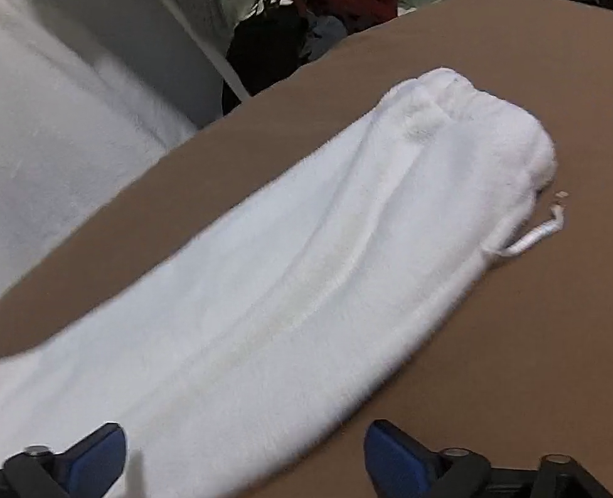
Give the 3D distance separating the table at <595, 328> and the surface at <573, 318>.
0.9 centimeters

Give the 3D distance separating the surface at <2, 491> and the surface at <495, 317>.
15.0 centimeters

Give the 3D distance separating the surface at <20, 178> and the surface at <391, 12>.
68.1 centimeters

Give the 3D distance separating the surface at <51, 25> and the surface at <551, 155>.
75.1 centimeters

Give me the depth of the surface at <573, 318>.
13.3 centimeters

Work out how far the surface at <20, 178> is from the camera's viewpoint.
61.4 centimeters

